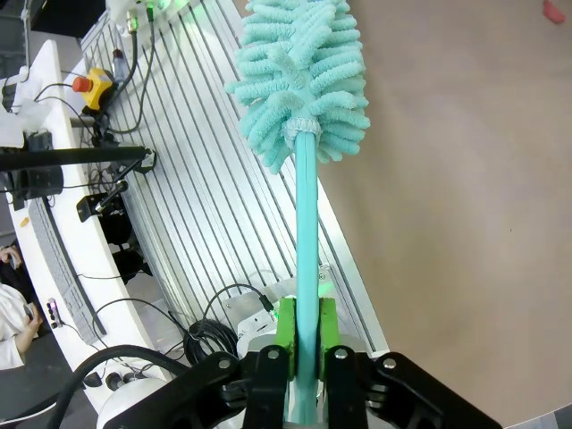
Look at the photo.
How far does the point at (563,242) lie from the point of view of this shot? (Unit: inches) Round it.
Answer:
10
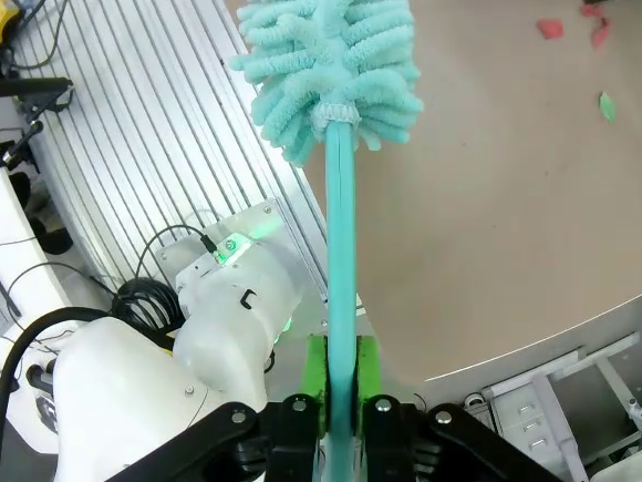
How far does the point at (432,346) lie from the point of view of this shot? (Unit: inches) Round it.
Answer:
20
